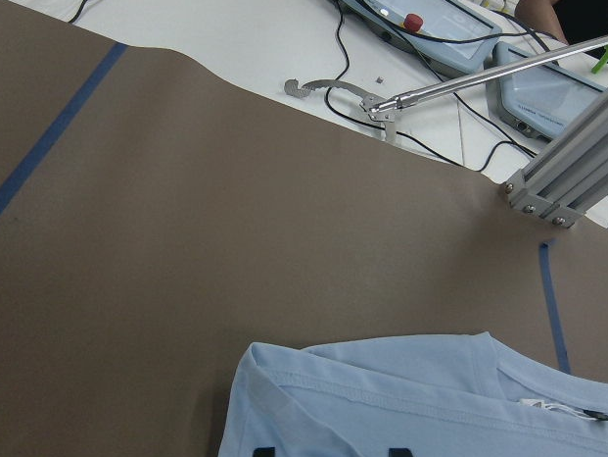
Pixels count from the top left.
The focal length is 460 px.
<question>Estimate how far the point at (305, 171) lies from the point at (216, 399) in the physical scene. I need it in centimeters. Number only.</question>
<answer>18.9</answer>
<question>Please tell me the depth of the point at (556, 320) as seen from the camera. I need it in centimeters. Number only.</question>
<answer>36.2</answer>
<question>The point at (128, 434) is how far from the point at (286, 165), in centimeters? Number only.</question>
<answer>21.8</answer>
